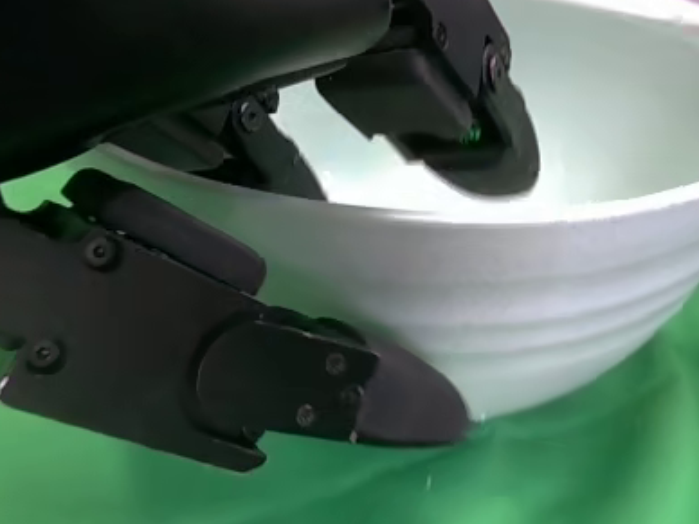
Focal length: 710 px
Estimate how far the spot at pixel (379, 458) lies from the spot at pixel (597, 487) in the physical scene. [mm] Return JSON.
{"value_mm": 63}
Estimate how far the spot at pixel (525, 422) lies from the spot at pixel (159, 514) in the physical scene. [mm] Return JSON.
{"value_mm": 110}
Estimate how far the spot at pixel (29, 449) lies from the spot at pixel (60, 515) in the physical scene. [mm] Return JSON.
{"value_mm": 23}
